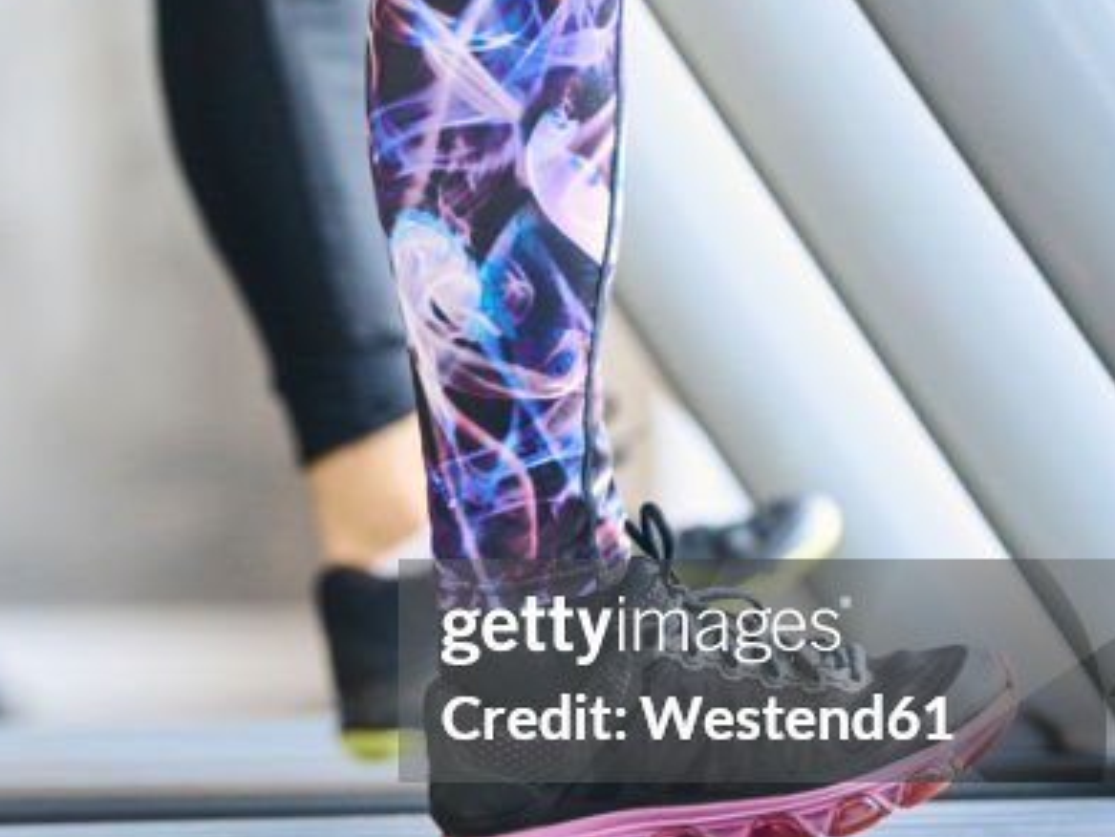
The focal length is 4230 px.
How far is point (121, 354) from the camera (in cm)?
513.2
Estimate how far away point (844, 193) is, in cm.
266.4
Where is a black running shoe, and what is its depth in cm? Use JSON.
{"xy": [709, 775], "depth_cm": 186.5}
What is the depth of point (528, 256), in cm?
184.6
